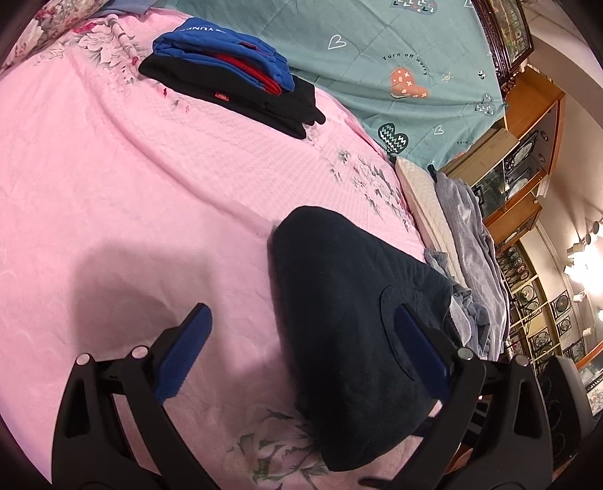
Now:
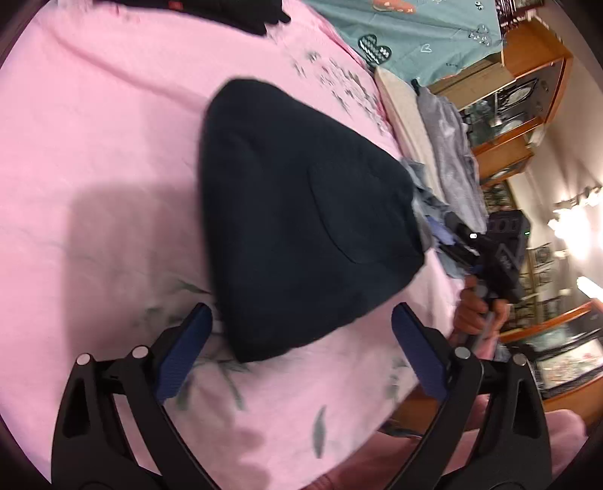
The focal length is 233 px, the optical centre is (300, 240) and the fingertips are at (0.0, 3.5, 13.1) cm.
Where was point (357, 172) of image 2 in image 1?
[408, 291]
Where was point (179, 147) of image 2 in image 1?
[251, 276]
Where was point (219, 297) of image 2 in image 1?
[304, 421]
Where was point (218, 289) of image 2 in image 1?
[306, 416]
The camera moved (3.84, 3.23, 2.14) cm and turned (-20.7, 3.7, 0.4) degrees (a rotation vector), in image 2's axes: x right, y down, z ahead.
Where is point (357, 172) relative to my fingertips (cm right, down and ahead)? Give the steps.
Same point in image 1: (408, 291)
Lens distortion: too large to triangulate
Estimated depth: about 18.1 cm
Right of the camera: about 4.6 cm
Down from the camera: about -5.6 cm
From the fingertips = (right, down, depth) - fingertips = (4.6, -5.6, 18.1) - (0.0, 3.5, 13.1) = (4.6, -9.1, 5.0) cm
Is that point where the fingertips would close? no
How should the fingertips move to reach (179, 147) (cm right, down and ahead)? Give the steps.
Same point in image 1: (251, 276)
Lens distortion: too large to triangulate
Estimated depth: about 13.7 cm
Right of the camera: about -8.4 cm
Down from the camera: about -6.5 cm
From the fingertips = (right, down, depth) - fingertips = (-8.4, -6.5, 13.7) - (0.0, 3.5, 13.1) = (-8.4, -10.0, 0.6) cm
Is that point where the fingertips would close? no
